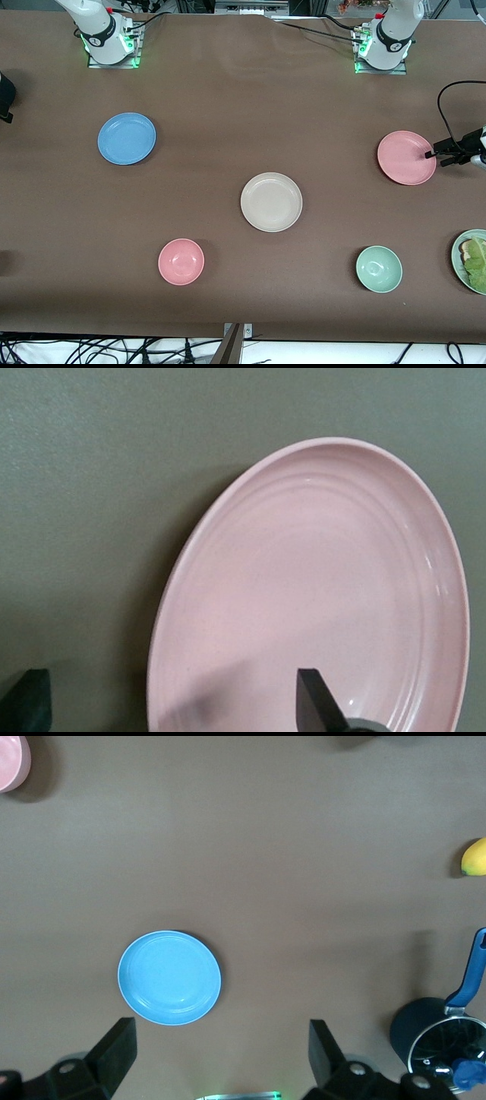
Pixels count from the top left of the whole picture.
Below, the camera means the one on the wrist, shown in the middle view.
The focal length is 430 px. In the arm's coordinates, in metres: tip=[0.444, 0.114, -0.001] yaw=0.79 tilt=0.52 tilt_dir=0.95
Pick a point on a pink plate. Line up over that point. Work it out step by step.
Pink plate: at (318, 601)
Spot straight below the gripper: (174, 679)
Gap right in the image ≈ 0.085 m
Gap up in the image ≈ 0.018 m
Image right, in the arm's axes = (cos(yaw), sin(yaw)) = (cos(0.79), sin(0.79)) = (0.704, 0.710)
Image up, in the arm's axes = (-sin(yaw), cos(yaw)) = (-0.710, 0.704)
Move = gap right × image right + gap up × image up = 0.085 × (0.704, 0.710) + 0.018 × (-0.710, 0.704) = (0.047, 0.073) m
Goal = tip + move = (0.444, 0.114) + (0.047, 0.073) = (0.491, 0.187) m
Distance to move = √(0.047² + 0.073²) = 0.087 m
Lined up already (within 0.02 m)? 0.087 ≥ 0.02, so no
